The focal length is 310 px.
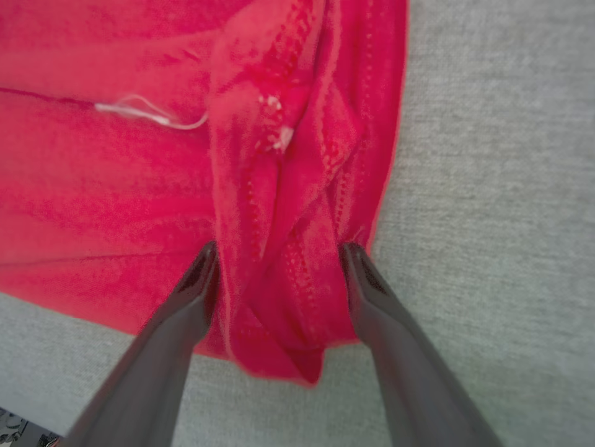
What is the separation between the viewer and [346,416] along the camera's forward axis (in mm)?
107

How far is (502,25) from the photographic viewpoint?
74mm

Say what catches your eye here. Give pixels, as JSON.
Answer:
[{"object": "loose white thread", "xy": [147, 114]}]

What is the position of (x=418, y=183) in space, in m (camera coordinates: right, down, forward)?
(0.032, -0.011, 0.085)

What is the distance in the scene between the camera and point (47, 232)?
11.5cm

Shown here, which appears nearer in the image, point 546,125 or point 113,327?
point 546,125

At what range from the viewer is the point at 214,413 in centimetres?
12.1

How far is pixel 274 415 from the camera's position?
4.51 inches

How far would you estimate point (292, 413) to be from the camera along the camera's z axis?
0.368 feet

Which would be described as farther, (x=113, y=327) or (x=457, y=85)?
(x=113, y=327)

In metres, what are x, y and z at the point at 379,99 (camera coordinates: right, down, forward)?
(0.021, -0.033, 0.081)

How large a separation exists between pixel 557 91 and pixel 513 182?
0.075ft

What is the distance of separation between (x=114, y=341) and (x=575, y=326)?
0.526ft

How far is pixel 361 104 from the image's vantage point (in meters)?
0.083

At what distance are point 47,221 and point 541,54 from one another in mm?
169

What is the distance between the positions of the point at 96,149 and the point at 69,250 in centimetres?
4.5

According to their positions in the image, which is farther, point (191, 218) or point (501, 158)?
point (191, 218)

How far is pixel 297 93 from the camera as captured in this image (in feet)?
0.259
